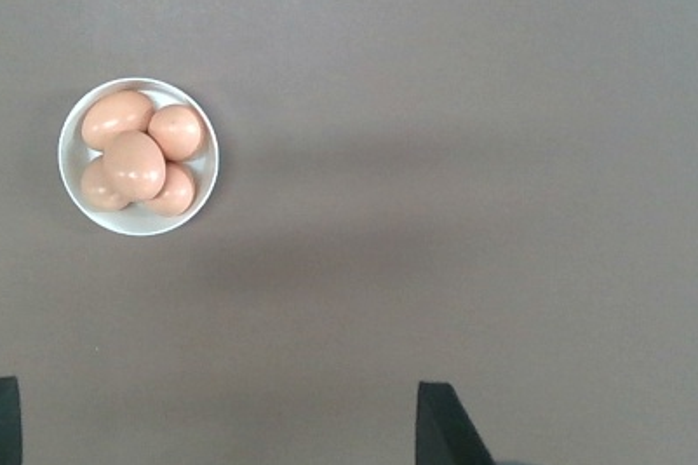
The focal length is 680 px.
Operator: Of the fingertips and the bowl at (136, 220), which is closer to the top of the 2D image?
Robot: the bowl at (136, 220)
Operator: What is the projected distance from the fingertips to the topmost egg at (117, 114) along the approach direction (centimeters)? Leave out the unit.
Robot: 34.8
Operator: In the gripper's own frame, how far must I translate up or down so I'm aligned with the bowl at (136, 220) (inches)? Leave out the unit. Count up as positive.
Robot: -1.3
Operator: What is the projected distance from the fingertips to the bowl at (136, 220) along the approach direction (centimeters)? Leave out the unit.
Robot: 35.2
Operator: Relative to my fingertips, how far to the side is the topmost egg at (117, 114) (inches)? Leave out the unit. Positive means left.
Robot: 3.9
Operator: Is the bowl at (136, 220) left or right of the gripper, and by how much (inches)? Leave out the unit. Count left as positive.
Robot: 3.5
